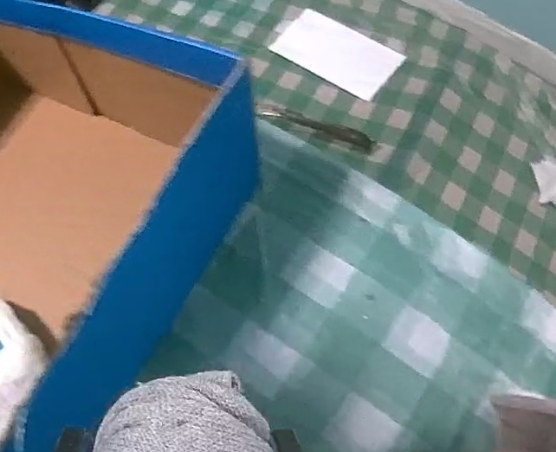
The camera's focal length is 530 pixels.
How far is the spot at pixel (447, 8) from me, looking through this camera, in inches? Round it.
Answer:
32 in
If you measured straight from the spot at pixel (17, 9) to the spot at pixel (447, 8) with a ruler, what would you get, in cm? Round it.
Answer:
73 cm
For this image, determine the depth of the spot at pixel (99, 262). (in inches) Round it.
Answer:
12 in
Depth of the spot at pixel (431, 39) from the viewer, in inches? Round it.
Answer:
31 in
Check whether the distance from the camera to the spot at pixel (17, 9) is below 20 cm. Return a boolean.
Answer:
false
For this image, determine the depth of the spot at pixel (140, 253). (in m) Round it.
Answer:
0.21 m
